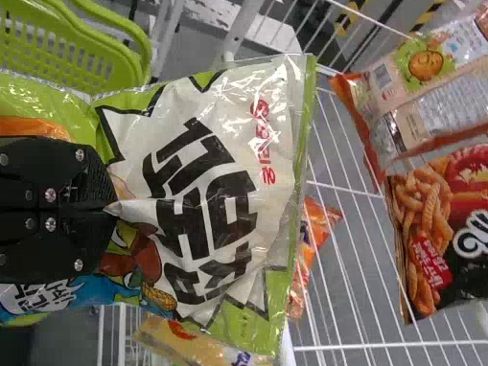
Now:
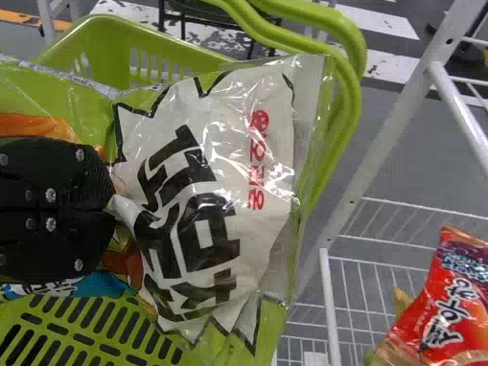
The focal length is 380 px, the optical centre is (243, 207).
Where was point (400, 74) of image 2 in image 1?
[261, 33]
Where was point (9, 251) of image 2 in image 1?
on the gripper
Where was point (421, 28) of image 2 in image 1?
out of view
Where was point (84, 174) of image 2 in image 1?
on the gripper
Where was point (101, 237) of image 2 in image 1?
on the gripper
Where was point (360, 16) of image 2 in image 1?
out of view
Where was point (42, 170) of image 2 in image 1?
on the gripper
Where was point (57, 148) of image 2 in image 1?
on the gripper
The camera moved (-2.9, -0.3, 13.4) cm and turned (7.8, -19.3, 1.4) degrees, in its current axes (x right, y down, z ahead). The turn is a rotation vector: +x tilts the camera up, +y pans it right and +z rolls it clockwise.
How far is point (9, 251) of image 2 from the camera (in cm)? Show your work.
Same point in image 1: it moves with the camera, so can't triangulate
Depth by eye ≈ 11.7 cm
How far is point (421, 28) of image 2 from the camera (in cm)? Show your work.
Same point in image 1: out of view, so can't triangulate
Depth by eye ≈ 279.7 cm
